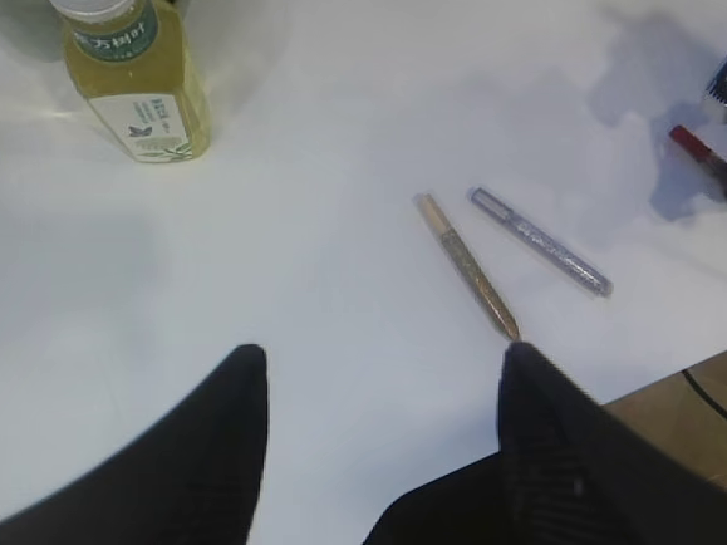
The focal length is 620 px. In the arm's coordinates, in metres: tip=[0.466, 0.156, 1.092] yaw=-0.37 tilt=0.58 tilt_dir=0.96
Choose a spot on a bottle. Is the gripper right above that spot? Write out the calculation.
Bottle: at (128, 62)
Going straight down, the gripper lands at: (307, 354)
Gap right in the picture: about -0.099 m
Gap up in the picture: about 0.145 m
Picture right, in the arm's axes = (cos(yaw), sin(yaw)) = (cos(-0.37), sin(-0.37)) = (0.932, -0.362)
Picture up, in the arm's axes = (-sin(yaw), cos(yaw)) = (0.362, 0.932)
Move = gap right * picture right + gap up * picture up = -0.099 * (0.932, -0.362) + 0.145 * (0.362, 0.932) = (-0.040, 0.171) m
New position = tip + move = (0.466, 0.156) + (-0.040, 0.171) = (0.426, 0.327) m
Distance to move = sqrt((-0.040)^2 + 0.171^2) = 0.176 m
Lined up (within 0.02 m)? 0.176 >= 0.02, so no
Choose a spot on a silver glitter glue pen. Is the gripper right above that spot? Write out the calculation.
Silver glitter glue pen: at (586, 275)
Going straight down, the gripper lands at: (307, 354)
Gap right in the picture: about 0.210 m
Gap up in the picture: about 0.060 m
Picture right, in the arm's axes = (cos(yaw), sin(yaw)) = (cos(-0.37), sin(-0.37)) = (0.932, -0.362)
Picture up, in the arm's axes = (-sin(yaw), cos(yaw)) = (0.362, 0.932)
Move = gap right * picture right + gap up * picture up = 0.210 * (0.932, -0.362) + 0.060 * (0.362, 0.932) = (0.217, -0.020) m
New position = tip + move = (0.466, 0.156) + (0.217, -0.020) = (0.683, 0.136) m
Distance to move = sqrt(0.217^2 + (-0.020)^2) = 0.218 m
Lined up (within 0.02 m)? 0.218 >= 0.02, so no
